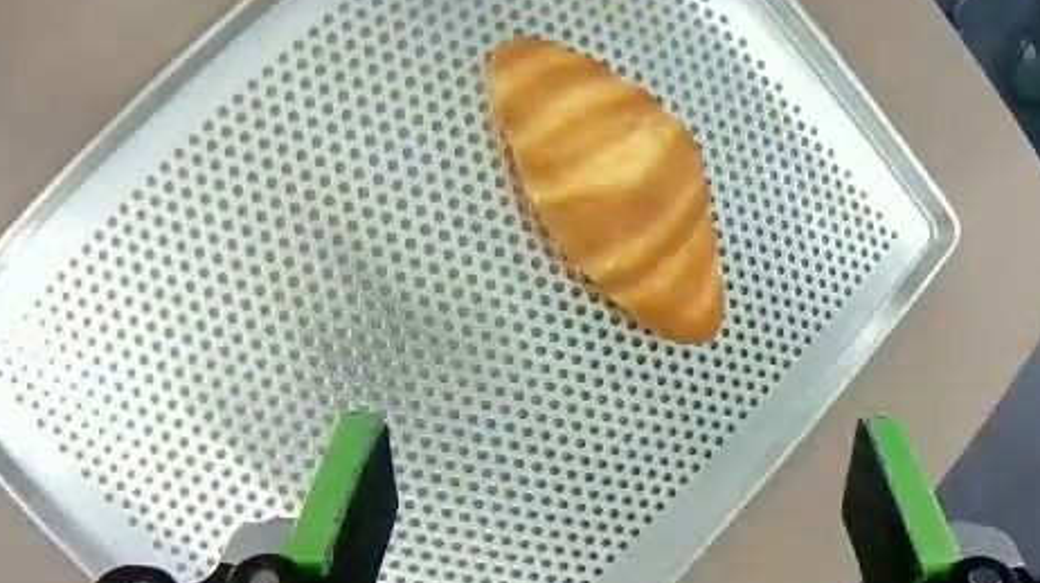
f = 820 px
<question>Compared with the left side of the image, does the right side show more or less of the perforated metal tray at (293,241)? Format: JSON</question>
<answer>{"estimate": "less"}</answer>
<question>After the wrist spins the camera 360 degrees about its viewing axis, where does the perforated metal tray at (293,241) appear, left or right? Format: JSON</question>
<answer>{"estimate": "left"}</answer>
